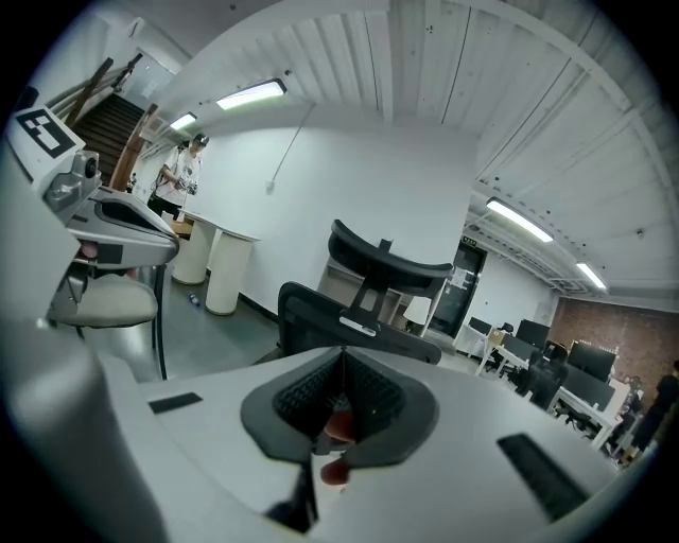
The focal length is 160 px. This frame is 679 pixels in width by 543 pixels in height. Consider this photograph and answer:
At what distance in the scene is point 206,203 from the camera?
5.893 ft

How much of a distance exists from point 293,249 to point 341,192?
2.226 ft

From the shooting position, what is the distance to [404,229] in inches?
48.66

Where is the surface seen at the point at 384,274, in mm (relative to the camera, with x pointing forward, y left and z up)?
(353, -96, -7)

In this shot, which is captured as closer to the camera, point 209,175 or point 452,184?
point 452,184

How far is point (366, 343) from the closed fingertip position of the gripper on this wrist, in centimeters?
30.6

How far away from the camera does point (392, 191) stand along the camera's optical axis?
1.263 meters

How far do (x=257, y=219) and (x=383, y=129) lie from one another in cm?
160.5

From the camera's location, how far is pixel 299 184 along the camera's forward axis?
1.447 m

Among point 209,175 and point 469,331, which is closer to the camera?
point 209,175

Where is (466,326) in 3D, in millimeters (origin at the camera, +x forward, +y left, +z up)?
(3234, -3037, -1353)

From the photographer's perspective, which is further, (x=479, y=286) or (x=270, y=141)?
(x=479, y=286)

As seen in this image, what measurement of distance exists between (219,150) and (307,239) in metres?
2.368

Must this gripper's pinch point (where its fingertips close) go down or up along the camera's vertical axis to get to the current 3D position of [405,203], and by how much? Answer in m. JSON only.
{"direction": "up", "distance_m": 0.623}

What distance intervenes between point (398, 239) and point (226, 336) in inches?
61.48

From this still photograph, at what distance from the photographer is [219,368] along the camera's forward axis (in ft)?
2.444

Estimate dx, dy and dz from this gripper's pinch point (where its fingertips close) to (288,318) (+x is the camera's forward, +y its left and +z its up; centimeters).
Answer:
(36.2, 15.9, -9.4)

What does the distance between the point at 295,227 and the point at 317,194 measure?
37.1 cm

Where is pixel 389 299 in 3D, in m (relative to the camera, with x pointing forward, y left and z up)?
(1.206, -0.372, -0.224)

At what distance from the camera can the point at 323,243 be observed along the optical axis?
1.374 metres

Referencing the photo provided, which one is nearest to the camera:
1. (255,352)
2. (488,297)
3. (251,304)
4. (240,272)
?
(255,352)

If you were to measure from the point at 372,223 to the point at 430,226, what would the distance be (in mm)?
476

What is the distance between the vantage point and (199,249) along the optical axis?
53.18 inches

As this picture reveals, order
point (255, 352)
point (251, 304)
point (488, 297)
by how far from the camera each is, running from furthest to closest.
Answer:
1. point (488, 297)
2. point (251, 304)
3. point (255, 352)

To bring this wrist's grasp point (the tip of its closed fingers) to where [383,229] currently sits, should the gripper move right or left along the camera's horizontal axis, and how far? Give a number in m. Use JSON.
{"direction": "right", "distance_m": 0.348}

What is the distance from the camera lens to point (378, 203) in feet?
4.217

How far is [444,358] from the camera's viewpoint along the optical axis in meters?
2.695
